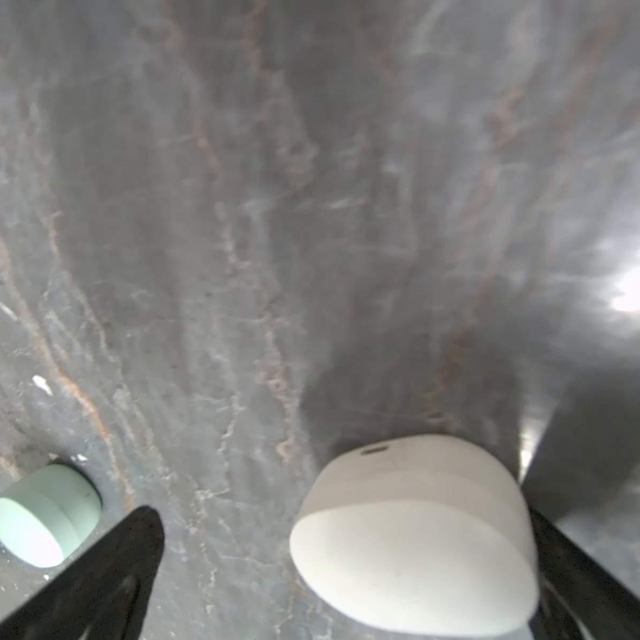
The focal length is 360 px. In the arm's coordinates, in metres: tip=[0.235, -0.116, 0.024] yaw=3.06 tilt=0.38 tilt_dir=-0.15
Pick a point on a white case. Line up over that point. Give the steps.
White case: at (413, 532)
Going straight down, the gripper lands at: (334, 525)
Offset right in the picture: about 0.020 m
Offset up in the picture: about 0.016 m
Picture right, in the arm's axes = (cos(yaw), sin(yaw)) = (cos(3.06), sin(3.06)) = (-0.997, 0.082)
Picture up, in the arm's axes = (-sin(yaw), cos(yaw)) = (-0.082, -0.997)
Move = offset right * picture right + offset up * picture up = 0.020 * (-0.997, 0.082) + 0.016 * (-0.082, -0.997) = (-0.021, -0.014) m
Goal = tip + move = (0.235, -0.116) + (-0.021, -0.014) = (0.214, -0.130) m
Length of the move = sqrt((-0.021)^2 + (-0.014)^2) = 0.025 m
Lined up before moving (within 0.02 m)? 0.025 >= 0.02, so no
